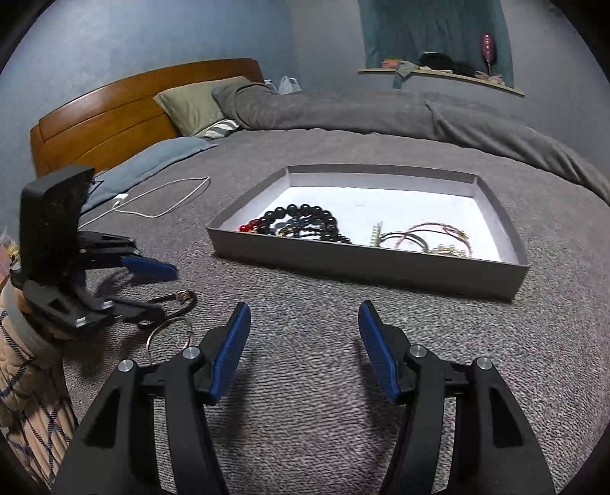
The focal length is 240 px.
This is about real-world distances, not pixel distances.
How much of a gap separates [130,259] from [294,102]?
1032 mm

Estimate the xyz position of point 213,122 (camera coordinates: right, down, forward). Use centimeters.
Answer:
(-47.8, -68.7, 106.6)

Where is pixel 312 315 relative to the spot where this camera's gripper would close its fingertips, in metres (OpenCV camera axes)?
(0.006, 0.009, 0.030)

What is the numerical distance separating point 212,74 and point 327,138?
1.24 meters

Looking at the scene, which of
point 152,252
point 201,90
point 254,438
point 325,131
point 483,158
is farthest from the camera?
point 201,90

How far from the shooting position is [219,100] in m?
1.06

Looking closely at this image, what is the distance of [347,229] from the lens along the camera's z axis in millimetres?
243

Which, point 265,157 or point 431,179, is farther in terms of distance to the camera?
point 265,157

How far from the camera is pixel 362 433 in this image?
88 millimetres

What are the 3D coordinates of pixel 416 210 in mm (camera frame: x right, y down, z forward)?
(137, -47, 254)

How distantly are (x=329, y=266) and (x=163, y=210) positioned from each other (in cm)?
37.7

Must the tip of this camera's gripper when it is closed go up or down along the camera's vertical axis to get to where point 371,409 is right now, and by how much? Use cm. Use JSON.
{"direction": "down", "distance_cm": 4.5}

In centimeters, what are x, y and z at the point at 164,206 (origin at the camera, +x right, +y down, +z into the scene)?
(-28.3, -8.9, 41.8)

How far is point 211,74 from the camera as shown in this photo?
1.19 meters

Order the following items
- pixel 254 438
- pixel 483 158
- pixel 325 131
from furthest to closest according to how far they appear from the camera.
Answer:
pixel 325 131 → pixel 483 158 → pixel 254 438

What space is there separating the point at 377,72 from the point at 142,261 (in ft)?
7.83

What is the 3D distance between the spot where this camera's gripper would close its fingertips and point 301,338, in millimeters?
25

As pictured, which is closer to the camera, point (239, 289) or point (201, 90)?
point (239, 289)

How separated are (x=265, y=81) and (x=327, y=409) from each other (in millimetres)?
2157

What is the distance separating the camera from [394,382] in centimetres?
6.5

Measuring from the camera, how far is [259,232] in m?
0.23

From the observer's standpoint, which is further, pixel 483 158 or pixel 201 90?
pixel 201 90

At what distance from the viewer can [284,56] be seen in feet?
5.68

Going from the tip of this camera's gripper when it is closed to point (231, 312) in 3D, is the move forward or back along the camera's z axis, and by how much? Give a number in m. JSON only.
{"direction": "forward", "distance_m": 0.040}

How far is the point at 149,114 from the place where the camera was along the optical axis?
949 millimetres

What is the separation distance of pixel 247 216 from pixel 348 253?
0.16 m

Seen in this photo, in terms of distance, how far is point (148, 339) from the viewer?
0.494 feet
